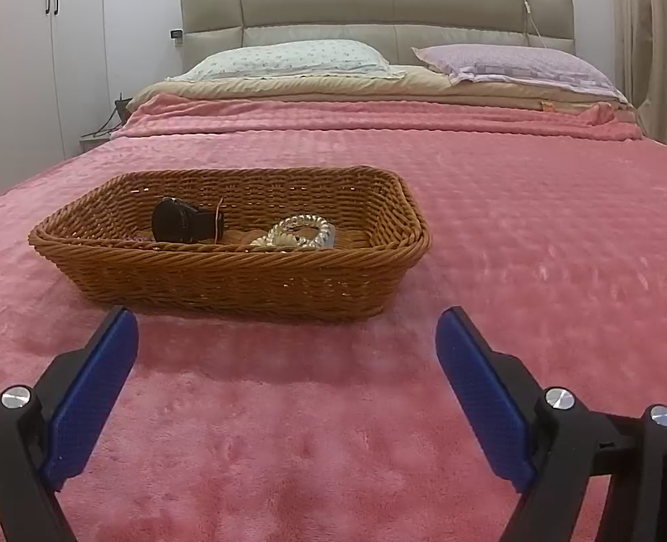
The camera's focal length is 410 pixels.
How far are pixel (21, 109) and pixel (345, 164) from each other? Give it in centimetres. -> 137.2
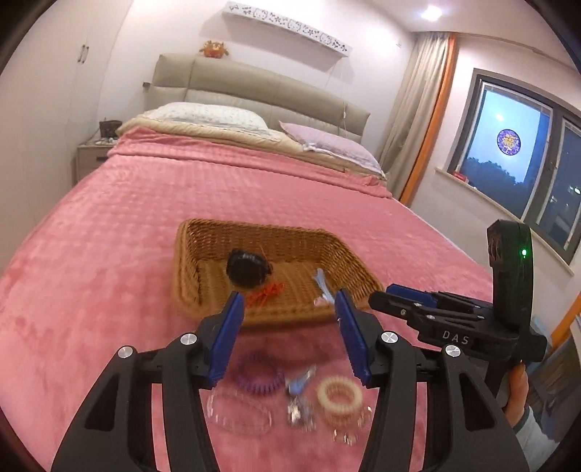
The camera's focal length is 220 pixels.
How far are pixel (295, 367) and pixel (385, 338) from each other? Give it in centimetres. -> 19.0
